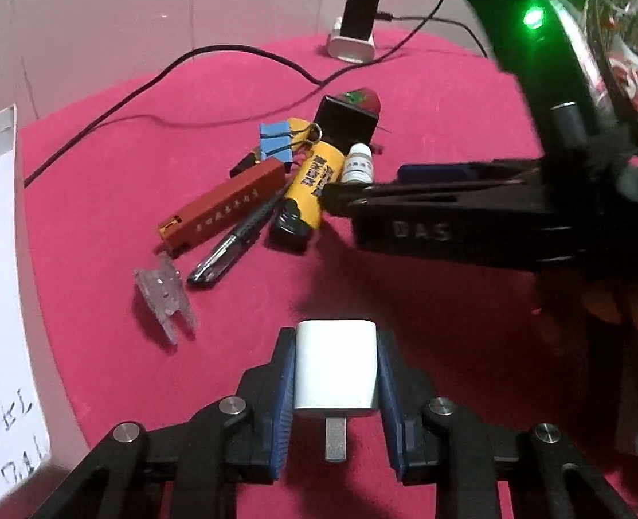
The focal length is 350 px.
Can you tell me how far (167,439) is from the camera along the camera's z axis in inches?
2.77

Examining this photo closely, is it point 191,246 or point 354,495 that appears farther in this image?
point 191,246

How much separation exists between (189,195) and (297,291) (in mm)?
96

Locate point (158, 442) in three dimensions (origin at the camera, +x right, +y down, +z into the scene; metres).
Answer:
(-0.038, 0.043, 0.069)

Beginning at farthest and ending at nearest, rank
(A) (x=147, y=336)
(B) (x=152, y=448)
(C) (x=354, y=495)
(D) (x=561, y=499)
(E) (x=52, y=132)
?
1. (E) (x=52, y=132)
2. (A) (x=147, y=336)
3. (C) (x=354, y=495)
4. (B) (x=152, y=448)
5. (D) (x=561, y=499)

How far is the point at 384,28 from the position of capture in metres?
0.514

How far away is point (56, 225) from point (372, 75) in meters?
0.347

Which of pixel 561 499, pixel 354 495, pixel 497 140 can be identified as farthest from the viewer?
pixel 497 140

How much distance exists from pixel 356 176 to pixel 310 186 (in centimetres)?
2.7

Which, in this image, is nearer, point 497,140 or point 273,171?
point 273,171

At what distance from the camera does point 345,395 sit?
0.312 feet

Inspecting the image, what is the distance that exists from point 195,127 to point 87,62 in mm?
169

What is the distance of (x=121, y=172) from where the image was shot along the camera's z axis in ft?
0.714

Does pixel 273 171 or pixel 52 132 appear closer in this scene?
pixel 273 171

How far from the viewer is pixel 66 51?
9.43 inches

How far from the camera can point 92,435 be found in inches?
4.52

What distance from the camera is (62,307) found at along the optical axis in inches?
5.88

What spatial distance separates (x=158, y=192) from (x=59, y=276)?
0.273 ft

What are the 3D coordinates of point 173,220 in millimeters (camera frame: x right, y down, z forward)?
(-75, -20, 171)

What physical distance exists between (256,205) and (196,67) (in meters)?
0.254

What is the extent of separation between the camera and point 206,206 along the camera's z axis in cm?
17.6

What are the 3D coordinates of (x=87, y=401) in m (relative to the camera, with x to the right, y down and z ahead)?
(-0.103, 0.063, 0.124)

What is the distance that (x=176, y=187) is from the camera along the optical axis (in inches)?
8.38
